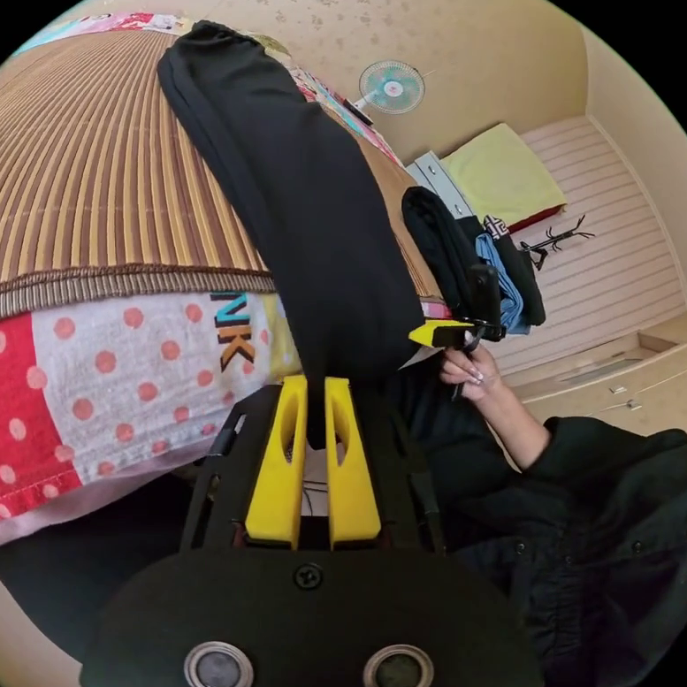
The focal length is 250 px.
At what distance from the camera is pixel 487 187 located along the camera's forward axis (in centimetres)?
190.2

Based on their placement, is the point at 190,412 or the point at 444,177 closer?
the point at 190,412

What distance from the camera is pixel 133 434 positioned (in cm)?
9.6

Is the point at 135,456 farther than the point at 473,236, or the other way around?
the point at 473,236

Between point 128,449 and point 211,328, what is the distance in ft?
0.281

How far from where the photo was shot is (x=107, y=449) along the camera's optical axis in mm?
82

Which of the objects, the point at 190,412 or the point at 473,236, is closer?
the point at 190,412

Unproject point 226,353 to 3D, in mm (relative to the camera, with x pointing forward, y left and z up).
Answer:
(145, 73, -5)

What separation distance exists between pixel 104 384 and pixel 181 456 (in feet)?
0.244

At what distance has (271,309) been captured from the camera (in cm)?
17.9

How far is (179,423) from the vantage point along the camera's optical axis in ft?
0.392

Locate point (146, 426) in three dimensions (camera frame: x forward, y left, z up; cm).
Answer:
(10.2, 10.6, -4.1)

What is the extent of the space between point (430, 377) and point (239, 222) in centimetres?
51.6

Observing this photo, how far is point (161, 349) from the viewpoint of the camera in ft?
0.363

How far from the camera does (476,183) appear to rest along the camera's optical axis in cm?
194.7

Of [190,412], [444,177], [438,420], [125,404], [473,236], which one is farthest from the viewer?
[444,177]

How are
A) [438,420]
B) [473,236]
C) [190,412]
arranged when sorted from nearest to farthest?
[190,412] < [438,420] < [473,236]

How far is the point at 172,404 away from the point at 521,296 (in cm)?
85.8

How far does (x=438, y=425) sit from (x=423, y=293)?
0.267 m

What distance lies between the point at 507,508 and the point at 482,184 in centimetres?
262.1

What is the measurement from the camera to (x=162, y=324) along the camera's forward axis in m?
0.113

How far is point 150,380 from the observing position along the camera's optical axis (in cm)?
10.4

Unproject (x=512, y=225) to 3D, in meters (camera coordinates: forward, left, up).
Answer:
(1.882, -1.535, 1.124)
